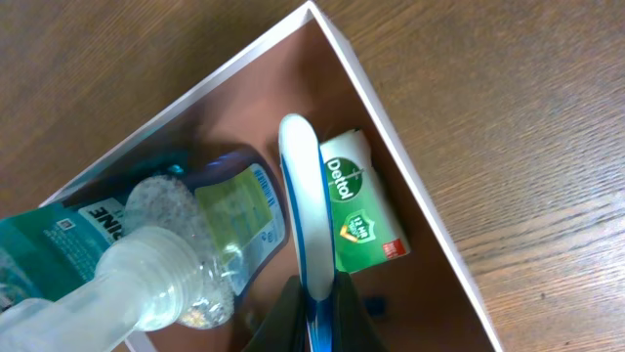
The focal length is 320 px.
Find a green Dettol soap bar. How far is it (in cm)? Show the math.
Location: (369, 238)
Endpoints: (331, 139), (375, 264)
Span in pixels = √((375 − 331)² + (264 − 139)²) = 133 px
Actual span ≈ 8.5 cm
Distance = focal length × actual span / span in pixels = 320 × 8.5 / 133 = 20.5 cm
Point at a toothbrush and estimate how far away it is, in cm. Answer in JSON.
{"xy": [305, 199], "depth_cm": 8.0}
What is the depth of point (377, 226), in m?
0.20
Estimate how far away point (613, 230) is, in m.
0.19
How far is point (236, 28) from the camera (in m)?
0.22
